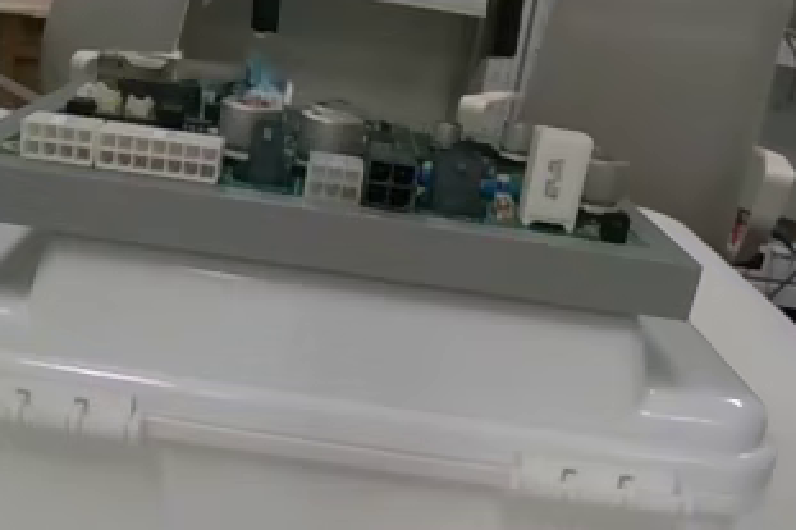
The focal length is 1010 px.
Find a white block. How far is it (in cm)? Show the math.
Location: (554, 180)
Edge pixels: (546, 222), (564, 132)
Size in pixels = √((564 - 546)² + (222 - 132)²) = 92 px
Actual size ≈ 2.4 cm
Distance = focal length × actual size / size in pixels = 1010 × 2.4 / 92 = 26.3 cm
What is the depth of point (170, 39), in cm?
182.0
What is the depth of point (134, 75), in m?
0.368
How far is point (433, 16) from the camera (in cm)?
272.6
